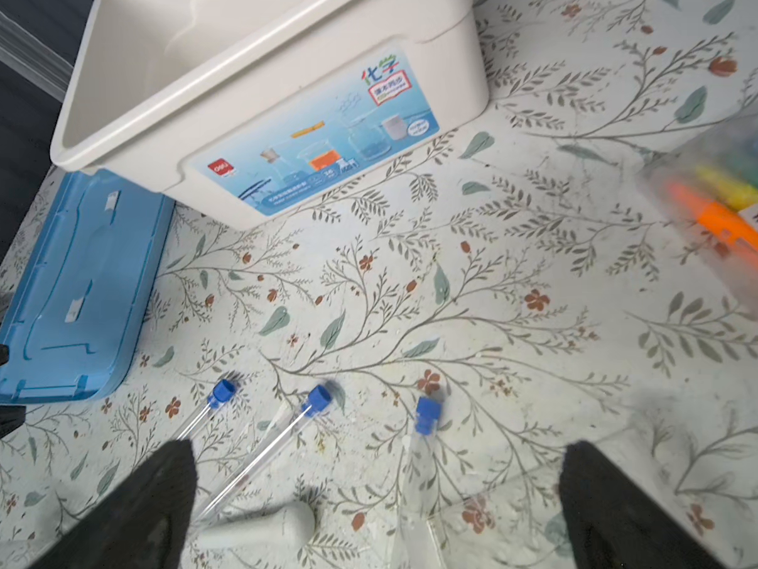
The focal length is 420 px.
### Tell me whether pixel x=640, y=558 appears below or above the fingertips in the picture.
Pixel x=640, y=558 appears below the fingertips in the picture.

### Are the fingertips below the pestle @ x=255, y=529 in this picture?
No.

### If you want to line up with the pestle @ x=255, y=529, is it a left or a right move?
The answer is left.

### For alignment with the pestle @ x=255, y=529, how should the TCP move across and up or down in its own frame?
You'd move 3.2 in to the left and 8.5 in down.

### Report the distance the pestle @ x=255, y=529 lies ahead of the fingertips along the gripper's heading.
Close to 4.3 in.

